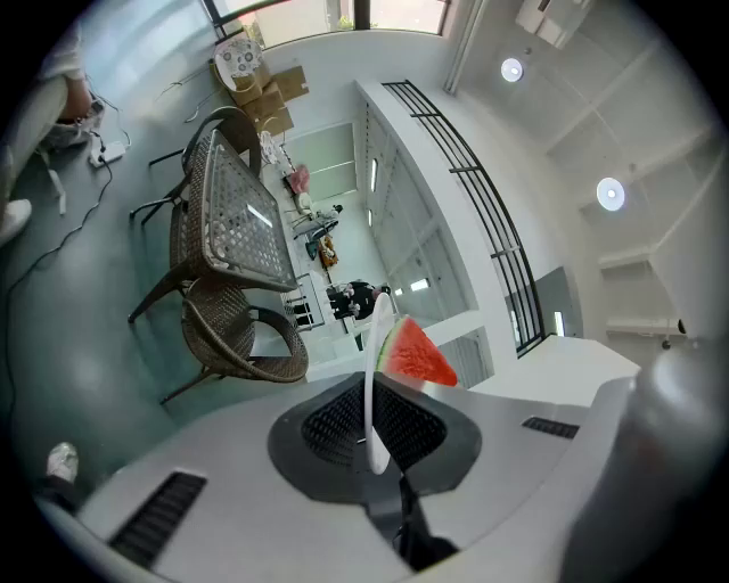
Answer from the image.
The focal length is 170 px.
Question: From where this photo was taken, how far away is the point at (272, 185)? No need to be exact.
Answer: about 122 inches

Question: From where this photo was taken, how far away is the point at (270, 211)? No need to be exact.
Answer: about 31 inches

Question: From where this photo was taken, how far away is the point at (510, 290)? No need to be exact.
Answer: about 75 inches

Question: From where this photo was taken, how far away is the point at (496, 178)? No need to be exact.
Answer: about 79 inches

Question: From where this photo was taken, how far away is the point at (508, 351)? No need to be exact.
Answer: about 66 inches

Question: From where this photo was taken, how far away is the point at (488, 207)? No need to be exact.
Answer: about 78 inches

